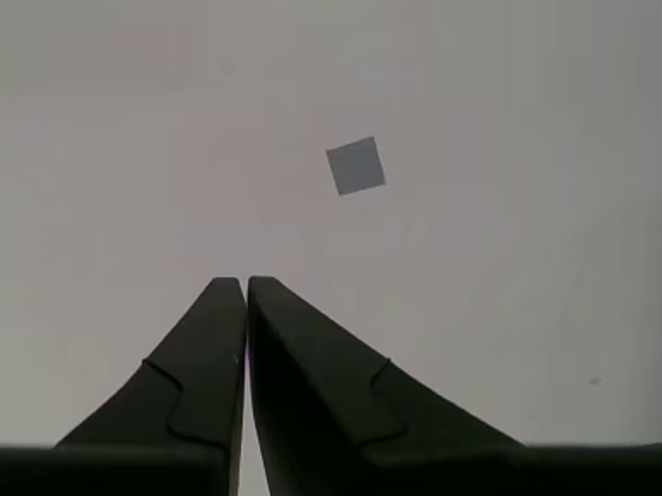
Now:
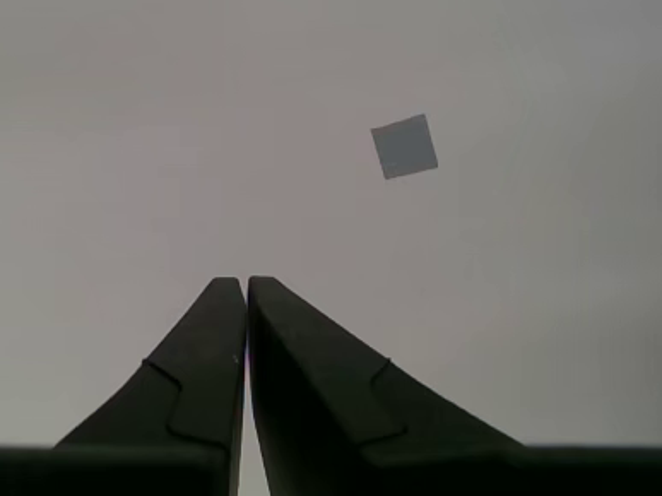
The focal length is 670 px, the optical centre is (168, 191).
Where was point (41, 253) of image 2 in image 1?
[32, 267]
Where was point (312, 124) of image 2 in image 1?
[273, 146]
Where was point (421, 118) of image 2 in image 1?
[370, 140]
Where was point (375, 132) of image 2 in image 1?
[329, 153]
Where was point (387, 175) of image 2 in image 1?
[340, 192]
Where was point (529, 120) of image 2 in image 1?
[465, 141]
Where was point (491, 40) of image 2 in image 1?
[431, 70]
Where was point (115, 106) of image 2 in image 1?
[97, 133]
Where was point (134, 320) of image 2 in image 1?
[116, 326]
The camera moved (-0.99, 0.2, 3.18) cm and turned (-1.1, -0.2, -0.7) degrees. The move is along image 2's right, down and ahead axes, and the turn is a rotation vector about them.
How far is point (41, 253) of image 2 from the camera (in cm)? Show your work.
Match in image 1: (32, 267)
Lens distortion: small
With the camera's turn undone = (32, 267) rotated by (1.1, 0.2, 0.7) degrees = (34, 252)
Shift in x = 34 - 41 = -7 px, too small to triangulate
Depth ≈ 30.0 cm
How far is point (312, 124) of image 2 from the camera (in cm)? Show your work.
Match in image 1: (273, 146)
Lens distortion: small
With the camera's turn undone = (273, 146) rotated by (1.1, 0.2, 0.7) degrees = (276, 134)
Shift in x = 276 - 312 = -36 px
Pixels from centre = 276 - 168 = 108 px
Depth = (focal length · move right - pixels from centre · move ahead) / shift = (670 · (-0.99) - 108 · 3.18) / (-36) = (-663.3 - 343.44) / (-36) = -1006.74 / (-36) = 28.0 cm
